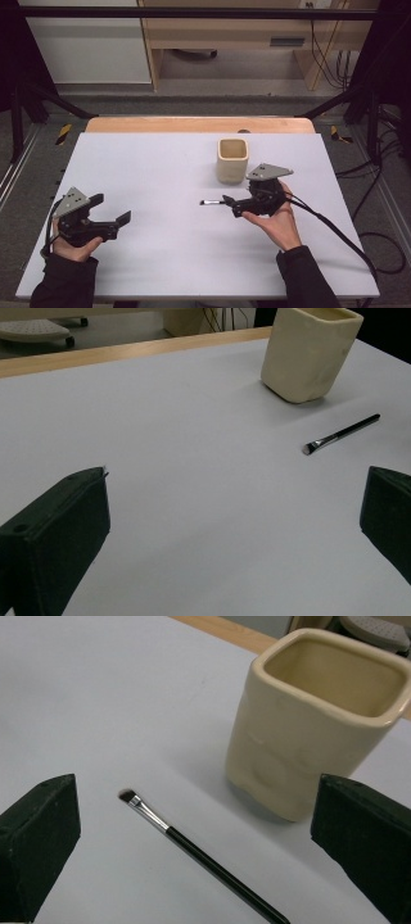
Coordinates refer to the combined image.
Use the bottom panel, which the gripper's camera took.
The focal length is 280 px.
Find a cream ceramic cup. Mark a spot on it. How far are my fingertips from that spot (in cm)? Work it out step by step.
Where the fingertips would meet: pixel (192, 791), depth ≈ 11.2 cm
Cream ceramic cup: pixel (310, 718), depth ≈ 14.6 cm
Ahead = object depth − fingertip depth = 14.6 − 11.2 = 3.4 cm
Right of the fingertips ≈ 6.5 cm
Down from the fingertips ≈ -3.6 cm
Distance = √(ahead² + right² + down²) = √(3.4² + 6.5² + (-3.6)²) = 8.2 cm
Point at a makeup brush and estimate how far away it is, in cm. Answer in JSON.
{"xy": [200, 859], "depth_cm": 19.8}
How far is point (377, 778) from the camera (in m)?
0.247
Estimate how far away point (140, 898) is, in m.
0.182
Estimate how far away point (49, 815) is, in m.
0.075
